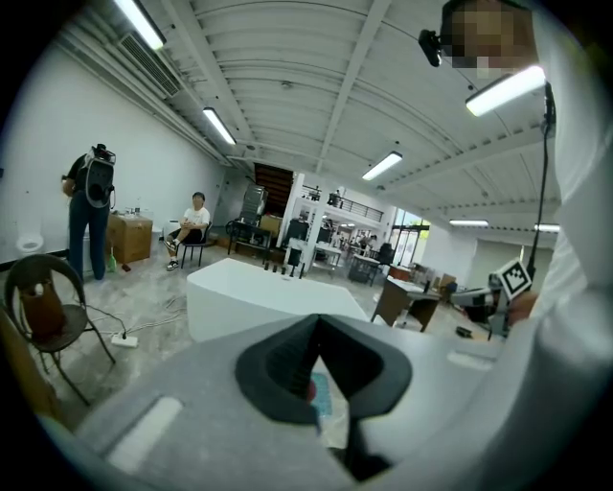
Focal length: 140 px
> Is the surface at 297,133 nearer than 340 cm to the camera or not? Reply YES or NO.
YES
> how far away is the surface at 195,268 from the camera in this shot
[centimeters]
212.1 cm.
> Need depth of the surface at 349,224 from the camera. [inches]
229.1 in or so.
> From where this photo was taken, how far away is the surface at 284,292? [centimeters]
Roughly 127.4 cm from the viewpoint.
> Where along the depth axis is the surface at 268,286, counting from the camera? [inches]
Maybe 50.1 in.
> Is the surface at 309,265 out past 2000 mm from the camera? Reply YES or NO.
YES
